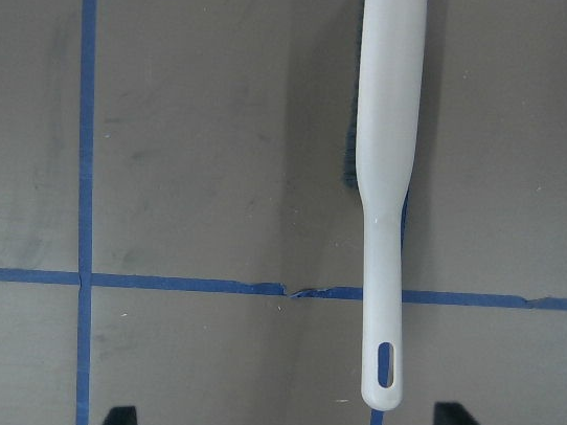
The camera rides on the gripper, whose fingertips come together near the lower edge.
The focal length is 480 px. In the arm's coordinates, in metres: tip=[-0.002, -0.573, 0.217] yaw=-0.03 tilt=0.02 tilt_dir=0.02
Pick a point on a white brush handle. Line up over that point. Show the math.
White brush handle: at (394, 12)
Spot straight below the gripper: (257, 289)
Gap right in the picture ~ 0.086 m
Gap up in the picture ~ 0.184 m
Picture right, in the arm's axes = (cos(yaw), sin(yaw)) = (cos(-0.03), sin(-0.03)) = (1.000, -0.030)
Picture up, in the arm's axes = (-sin(yaw), cos(yaw)) = (0.030, 1.000)
Move = gap right * picture right + gap up * picture up = 0.086 * (1.000, -0.030) + 0.184 * (0.030, 1.000) = (0.092, 0.181) m
Target = tip + move = (-0.002, -0.573) + (0.092, 0.181) = (0.090, -0.392) m
Length of the move = sqrt(0.092**2 + 0.181**2) = 0.203 m
Already lined up (within 0.02 m)? 0.203 >= 0.02, so no
